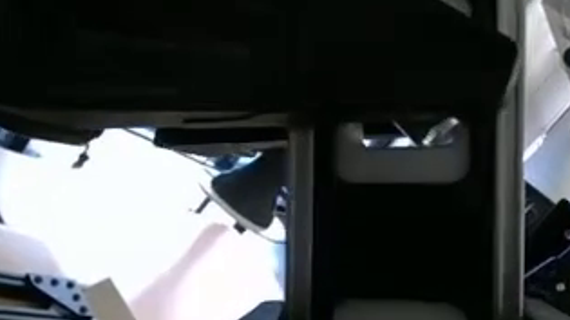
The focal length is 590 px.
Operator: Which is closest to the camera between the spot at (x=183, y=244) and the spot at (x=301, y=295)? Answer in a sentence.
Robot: Depth-wise, of the spot at (x=183, y=244) and the spot at (x=301, y=295), the nearer is the spot at (x=301, y=295).
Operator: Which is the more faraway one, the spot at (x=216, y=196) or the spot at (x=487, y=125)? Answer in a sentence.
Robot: Of the two, the spot at (x=216, y=196) and the spot at (x=487, y=125), the farther is the spot at (x=216, y=196).
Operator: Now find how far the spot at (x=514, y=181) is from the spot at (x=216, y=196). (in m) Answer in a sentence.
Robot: From the spot at (x=216, y=196) to the spot at (x=514, y=181) it is 1.957 meters.
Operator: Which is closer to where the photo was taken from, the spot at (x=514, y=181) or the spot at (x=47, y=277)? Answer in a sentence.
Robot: Between the spot at (x=514, y=181) and the spot at (x=47, y=277), the one closer to the camera is the spot at (x=514, y=181).
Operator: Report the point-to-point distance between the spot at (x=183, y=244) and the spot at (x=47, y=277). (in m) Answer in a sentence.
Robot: The Euclidean distance from the spot at (x=183, y=244) to the spot at (x=47, y=277) measures 0.590 meters.
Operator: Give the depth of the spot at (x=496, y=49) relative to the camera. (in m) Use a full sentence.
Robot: The distance between the camera and the spot at (x=496, y=49) comes out to 0.087 meters.
